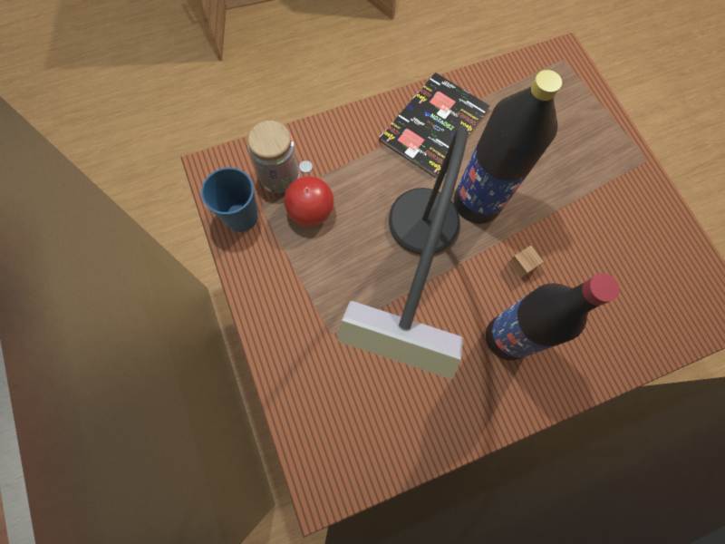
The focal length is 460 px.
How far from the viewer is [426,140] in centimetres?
85.3

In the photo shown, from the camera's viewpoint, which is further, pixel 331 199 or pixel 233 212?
pixel 331 199

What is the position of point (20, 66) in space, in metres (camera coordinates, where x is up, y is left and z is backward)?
(0.771, 1.286, -1.747)

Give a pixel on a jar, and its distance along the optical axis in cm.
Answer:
(273, 155), 71.2 cm

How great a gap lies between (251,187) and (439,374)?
49.7cm

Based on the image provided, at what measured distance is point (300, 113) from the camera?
1.717m

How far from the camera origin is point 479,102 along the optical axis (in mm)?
881

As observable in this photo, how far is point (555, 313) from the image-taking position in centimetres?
54.4

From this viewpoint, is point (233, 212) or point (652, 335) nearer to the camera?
point (233, 212)

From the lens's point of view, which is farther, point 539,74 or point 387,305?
point 387,305

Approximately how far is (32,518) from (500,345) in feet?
1.929

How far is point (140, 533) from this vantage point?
0.556 m

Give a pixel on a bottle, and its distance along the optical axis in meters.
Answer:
(547, 316), 0.554 meters

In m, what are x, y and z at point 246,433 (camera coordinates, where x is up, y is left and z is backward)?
(-0.447, 0.322, -1.284)

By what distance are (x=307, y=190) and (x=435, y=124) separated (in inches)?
11.48

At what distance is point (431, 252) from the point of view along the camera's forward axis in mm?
338

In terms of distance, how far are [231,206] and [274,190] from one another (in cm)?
7.9

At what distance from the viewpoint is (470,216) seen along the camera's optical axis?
0.801 m

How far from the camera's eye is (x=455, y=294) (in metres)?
0.780

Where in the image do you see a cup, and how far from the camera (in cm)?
(231, 197), 79.3 cm
